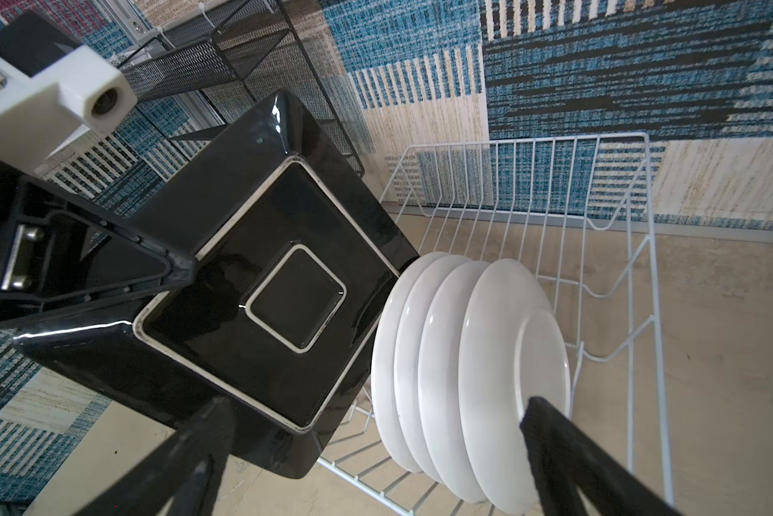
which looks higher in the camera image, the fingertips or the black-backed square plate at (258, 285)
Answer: the black-backed square plate at (258, 285)
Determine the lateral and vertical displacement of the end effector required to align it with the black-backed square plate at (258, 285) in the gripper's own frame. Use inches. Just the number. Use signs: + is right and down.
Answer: [-3.5, 1.2]
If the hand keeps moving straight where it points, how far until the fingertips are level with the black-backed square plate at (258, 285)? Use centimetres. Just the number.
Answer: 11.8
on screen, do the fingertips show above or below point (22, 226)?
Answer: below
